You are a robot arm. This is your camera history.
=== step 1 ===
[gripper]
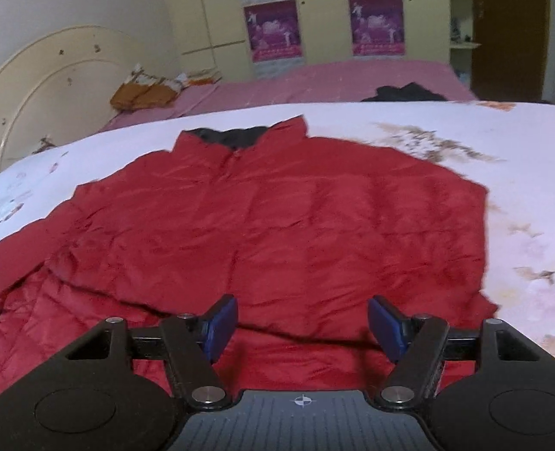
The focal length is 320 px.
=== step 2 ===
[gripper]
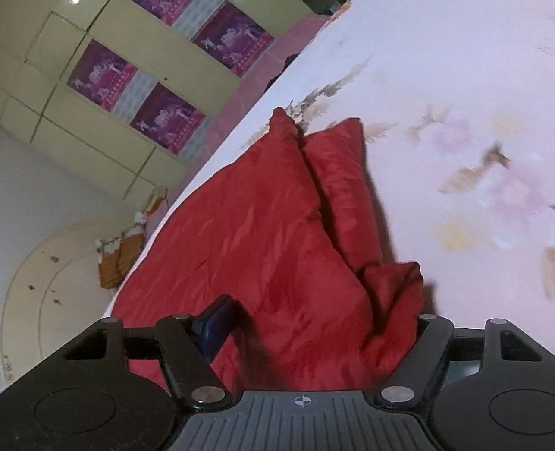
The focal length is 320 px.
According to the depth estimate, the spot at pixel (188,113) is 227.6 cm from the camera.
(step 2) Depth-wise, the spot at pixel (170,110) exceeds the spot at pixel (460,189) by 207.1 cm.
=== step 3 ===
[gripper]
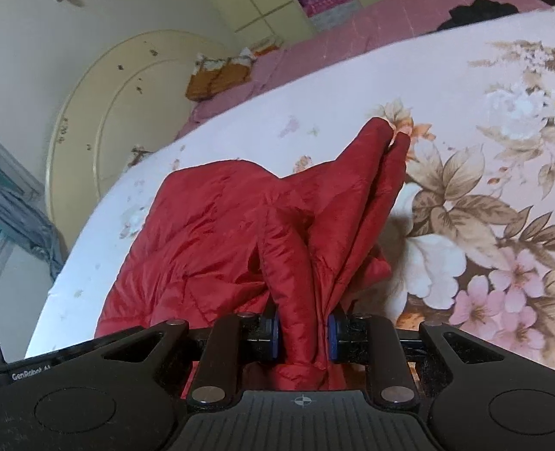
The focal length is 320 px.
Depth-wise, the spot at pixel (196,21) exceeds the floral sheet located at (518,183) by 170.3 cm.
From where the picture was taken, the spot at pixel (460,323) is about 19.4 cm away.
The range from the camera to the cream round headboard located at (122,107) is 135.9 cm.
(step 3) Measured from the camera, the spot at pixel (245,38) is 231.7 cm away.
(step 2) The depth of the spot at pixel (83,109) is 202.1 cm.
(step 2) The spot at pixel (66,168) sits 220.8 cm from the camera.
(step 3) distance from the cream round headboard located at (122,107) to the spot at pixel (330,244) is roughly 155.6 cm
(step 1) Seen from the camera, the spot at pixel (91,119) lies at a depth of 147.7 cm.
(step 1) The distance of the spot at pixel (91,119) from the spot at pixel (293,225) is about 167.8 cm.
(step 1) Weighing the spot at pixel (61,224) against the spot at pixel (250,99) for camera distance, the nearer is the spot at pixel (61,224).
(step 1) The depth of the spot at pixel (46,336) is 22.1 cm.
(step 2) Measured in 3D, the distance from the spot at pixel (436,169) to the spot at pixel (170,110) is 239.1 cm.
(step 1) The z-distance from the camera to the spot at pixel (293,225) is 28.5 cm.
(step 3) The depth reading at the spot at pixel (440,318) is 20.6 cm.
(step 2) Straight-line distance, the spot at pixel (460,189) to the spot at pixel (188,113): 240.5 cm.
